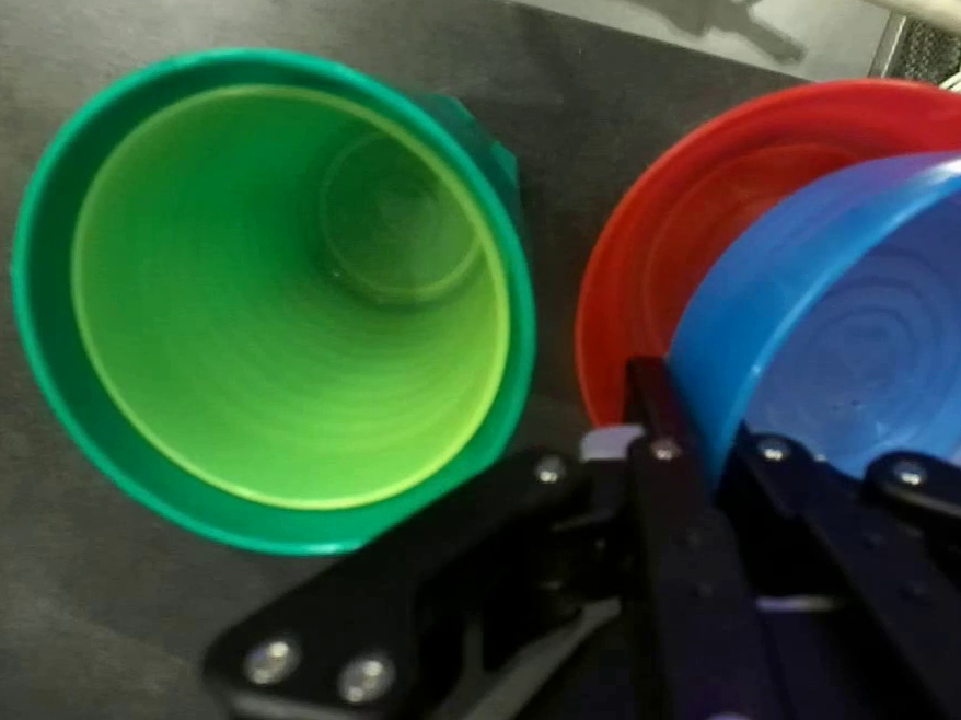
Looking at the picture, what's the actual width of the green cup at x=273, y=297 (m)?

0.086 m

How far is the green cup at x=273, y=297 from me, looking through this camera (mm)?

193 mm

